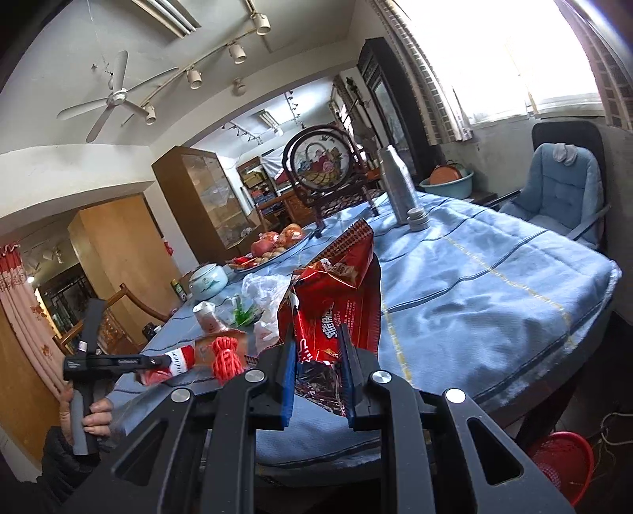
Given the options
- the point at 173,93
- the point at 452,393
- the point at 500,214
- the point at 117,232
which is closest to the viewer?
the point at 452,393

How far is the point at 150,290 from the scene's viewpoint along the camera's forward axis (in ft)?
6.86

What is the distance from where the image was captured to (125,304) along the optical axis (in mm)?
1718

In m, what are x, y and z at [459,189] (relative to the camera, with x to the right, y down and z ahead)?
(0.859, -0.489, 1.255)

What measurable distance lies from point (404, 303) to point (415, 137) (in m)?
1.76

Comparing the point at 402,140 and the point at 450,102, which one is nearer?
the point at 450,102

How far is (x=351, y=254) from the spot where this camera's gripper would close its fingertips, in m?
0.07

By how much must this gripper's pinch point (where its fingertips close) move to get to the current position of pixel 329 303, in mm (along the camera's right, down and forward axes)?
(6, -16, 18)

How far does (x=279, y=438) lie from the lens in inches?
6.84

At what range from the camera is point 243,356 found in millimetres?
309

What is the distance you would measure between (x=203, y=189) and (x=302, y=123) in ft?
9.60

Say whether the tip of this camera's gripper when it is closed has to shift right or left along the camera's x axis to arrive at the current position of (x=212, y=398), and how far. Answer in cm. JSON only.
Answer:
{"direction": "left", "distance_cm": 3.7}

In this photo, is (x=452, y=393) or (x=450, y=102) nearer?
(x=452, y=393)

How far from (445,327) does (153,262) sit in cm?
281.7

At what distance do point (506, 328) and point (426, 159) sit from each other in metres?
1.83

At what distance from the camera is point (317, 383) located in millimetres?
106

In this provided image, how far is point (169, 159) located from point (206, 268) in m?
2.37

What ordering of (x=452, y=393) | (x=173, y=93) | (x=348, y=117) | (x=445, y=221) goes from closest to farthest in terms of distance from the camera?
(x=452, y=393)
(x=445, y=221)
(x=173, y=93)
(x=348, y=117)

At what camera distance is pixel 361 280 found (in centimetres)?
16.0

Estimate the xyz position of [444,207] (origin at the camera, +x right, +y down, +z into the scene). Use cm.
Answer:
(29.6, -14.7, 50.4)

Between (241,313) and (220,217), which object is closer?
(241,313)

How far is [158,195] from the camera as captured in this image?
2.35m

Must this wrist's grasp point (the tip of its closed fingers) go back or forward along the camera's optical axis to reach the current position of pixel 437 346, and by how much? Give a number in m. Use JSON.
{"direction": "forward", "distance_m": 0.064}

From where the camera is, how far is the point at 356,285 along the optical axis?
15.8cm

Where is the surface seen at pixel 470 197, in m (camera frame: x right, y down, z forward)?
(0.962, -0.462, 1.282)

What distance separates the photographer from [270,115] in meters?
3.47

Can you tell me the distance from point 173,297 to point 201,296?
2106mm
